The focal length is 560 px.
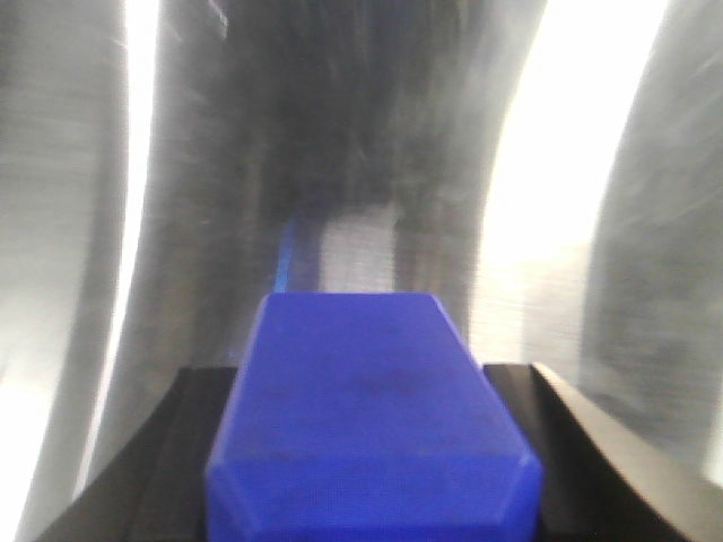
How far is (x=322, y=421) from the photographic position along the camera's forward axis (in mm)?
72

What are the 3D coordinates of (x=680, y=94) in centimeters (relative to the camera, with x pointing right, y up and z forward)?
(12.1, 6.0, 21.5)

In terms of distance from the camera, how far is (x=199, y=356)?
21.0 cm

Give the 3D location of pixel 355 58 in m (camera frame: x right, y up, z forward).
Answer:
(-0.002, 0.071, 0.204)

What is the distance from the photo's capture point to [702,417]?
0.226 metres

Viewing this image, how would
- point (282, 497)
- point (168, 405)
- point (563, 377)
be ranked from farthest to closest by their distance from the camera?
point (563, 377), point (168, 405), point (282, 497)

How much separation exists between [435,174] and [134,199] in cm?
10.9

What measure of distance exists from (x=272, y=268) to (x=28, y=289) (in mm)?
84

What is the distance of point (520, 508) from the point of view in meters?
0.065

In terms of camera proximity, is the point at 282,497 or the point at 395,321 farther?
the point at 395,321

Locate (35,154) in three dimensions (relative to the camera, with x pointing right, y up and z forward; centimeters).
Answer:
(-11.1, 3.4, 19.5)

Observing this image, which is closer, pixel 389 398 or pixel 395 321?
pixel 389 398

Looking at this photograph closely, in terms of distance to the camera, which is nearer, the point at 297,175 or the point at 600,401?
the point at 297,175

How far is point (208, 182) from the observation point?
203mm

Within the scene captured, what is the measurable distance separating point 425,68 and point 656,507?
17.1cm

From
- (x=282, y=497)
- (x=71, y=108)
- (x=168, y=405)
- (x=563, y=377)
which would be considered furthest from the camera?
(x=563, y=377)

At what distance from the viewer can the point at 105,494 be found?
0.075 m

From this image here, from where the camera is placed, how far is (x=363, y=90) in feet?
0.673

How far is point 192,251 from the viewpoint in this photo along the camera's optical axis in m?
0.205

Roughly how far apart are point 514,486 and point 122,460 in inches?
2.18

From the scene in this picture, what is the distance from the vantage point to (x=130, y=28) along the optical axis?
0.636ft

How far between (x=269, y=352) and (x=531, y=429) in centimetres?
4.3

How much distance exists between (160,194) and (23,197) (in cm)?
4.5
